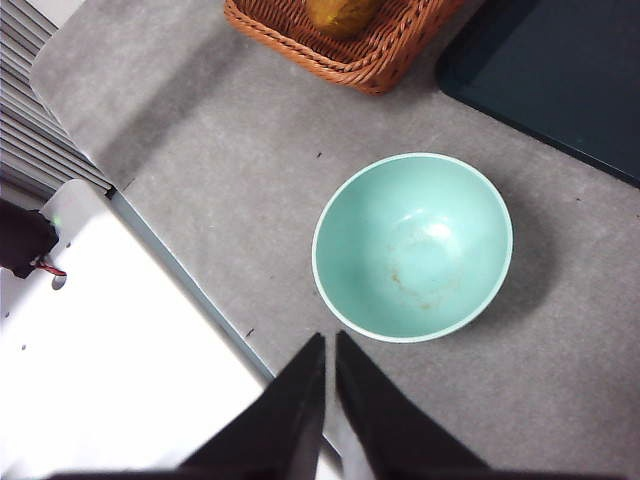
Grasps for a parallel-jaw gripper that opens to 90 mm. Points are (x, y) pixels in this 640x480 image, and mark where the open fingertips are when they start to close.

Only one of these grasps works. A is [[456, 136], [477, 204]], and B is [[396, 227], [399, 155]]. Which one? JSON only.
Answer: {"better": "B", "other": "finger_hits_object"}

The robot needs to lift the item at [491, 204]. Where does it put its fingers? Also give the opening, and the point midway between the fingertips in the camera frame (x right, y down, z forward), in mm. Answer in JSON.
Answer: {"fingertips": [[301, 284], [384, 267]], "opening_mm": 61, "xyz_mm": [10, 26, 312]}

